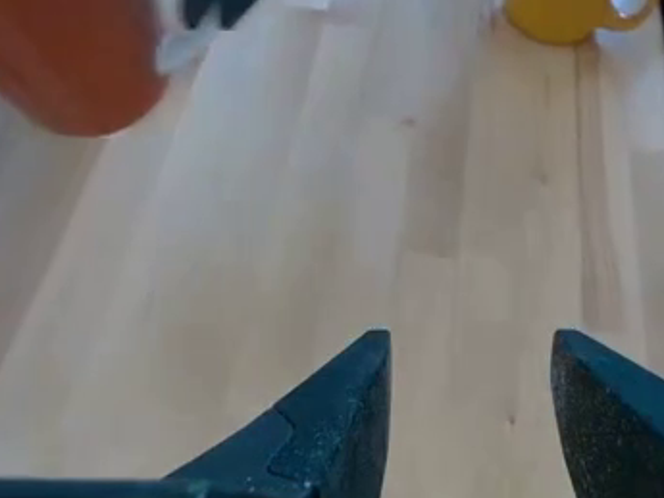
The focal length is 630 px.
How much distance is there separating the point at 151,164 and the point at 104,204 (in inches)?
1.86

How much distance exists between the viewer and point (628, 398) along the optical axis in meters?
0.073

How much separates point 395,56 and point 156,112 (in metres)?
0.213

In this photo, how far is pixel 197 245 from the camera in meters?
0.468

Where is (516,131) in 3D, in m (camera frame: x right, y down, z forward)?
(0.160, -0.102, 0.523)

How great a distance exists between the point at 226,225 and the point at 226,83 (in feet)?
0.470

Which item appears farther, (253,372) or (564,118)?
(564,118)

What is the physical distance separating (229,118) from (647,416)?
49.1cm

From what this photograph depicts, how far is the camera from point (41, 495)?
0.123 ft

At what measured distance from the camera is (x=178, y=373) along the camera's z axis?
0.420 m

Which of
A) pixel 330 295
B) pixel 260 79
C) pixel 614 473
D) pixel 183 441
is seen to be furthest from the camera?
pixel 260 79

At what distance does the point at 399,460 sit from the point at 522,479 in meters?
0.079

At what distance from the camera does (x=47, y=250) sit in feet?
1.529

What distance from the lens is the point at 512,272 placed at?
456 millimetres

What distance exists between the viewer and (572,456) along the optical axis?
9.1 centimetres

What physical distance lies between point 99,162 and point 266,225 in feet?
0.466

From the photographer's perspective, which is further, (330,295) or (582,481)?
(330,295)

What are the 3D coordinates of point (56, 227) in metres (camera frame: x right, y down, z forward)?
(-0.196, -0.015, 0.475)

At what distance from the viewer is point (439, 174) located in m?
0.500

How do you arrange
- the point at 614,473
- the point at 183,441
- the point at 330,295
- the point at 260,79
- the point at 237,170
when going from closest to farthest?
the point at 614,473, the point at 183,441, the point at 330,295, the point at 237,170, the point at 260,79

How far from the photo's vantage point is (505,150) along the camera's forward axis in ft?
1.680

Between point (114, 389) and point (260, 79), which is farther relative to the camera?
point (260, 79)

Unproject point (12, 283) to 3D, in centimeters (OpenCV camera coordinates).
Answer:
(-21.5, 2.4, 45.3)
